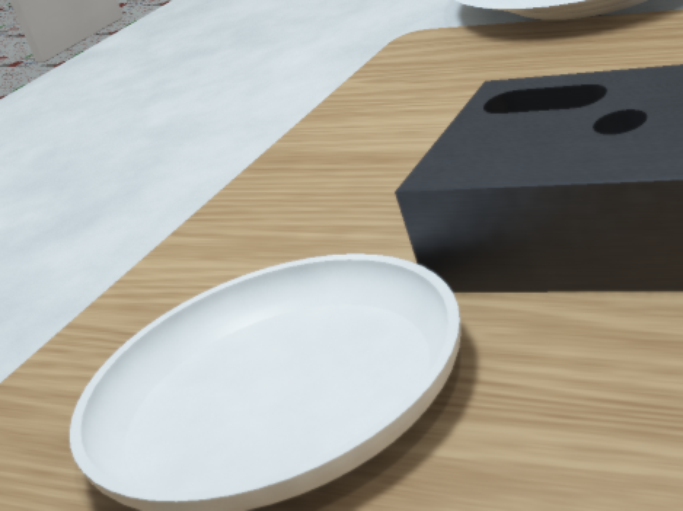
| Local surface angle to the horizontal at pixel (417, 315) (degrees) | 33 |
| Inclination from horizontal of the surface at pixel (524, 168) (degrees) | 0 |
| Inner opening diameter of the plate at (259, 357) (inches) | 5.1 |
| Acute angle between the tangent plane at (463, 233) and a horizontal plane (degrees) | 90 |
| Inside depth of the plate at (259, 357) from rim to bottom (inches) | 0.5 |
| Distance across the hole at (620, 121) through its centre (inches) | 0.8 |
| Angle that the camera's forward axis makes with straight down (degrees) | 63 |
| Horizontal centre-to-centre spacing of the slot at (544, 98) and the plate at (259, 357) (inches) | 6.0 |
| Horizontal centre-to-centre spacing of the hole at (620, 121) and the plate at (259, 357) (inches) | 6.0 |
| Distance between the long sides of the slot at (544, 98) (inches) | 0.9 |
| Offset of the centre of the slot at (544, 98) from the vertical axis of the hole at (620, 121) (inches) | 1.8 |
